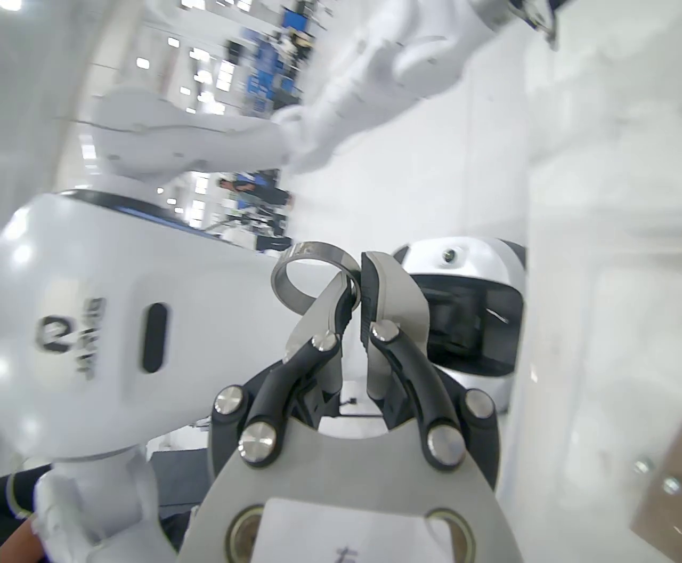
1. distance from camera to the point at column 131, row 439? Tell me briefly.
0.256 m.
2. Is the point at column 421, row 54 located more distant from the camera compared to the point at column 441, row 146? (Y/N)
N
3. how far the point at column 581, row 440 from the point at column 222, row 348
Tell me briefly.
approx 0.398 m
